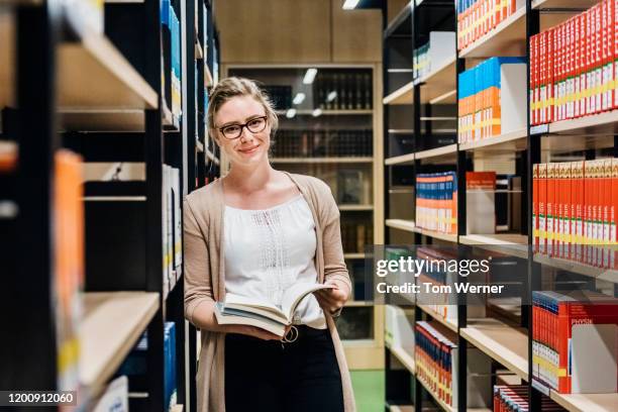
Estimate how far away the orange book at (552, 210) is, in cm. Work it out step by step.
Opposite edges: (552, 163), (552, 247)
Real size ≈ 27.4 cm
Apparent size = 247 − 163 = 84 px
Focal length ≈ 690 px
Distance from the camera = focal length × real size / apparent size = 690 × 27.4 / 84 = 225.1 cm
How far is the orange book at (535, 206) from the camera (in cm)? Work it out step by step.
Opposite edges: (535, 163), (535, 247)
Real size ≈ 28.5 cm
Apparent size = 247 − 163 = 84 px
Distance from the camera = focal length × real size / apparent size = 690 × 28.5 / 84 = 234.1 cm
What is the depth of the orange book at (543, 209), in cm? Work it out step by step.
Opposite edges: (542, 163), (542, 244)
Real size ≈ 27.0 cm
Apparent size = 244 − 163 = 81 px
Distance from the camera = focal length × real size / apparent size = 690 × 27.0 / 81 = 230.0 cm
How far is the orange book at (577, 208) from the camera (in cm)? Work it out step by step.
Opposite edges: (577, 161), (577, 256)
Real size ≈ 28.7 cm
Apparent size = 256 − 161 = 95 px
Distance from the camera = focal length × real size / apparent size = 690 × 28.7 / 95 = 208.5 cm
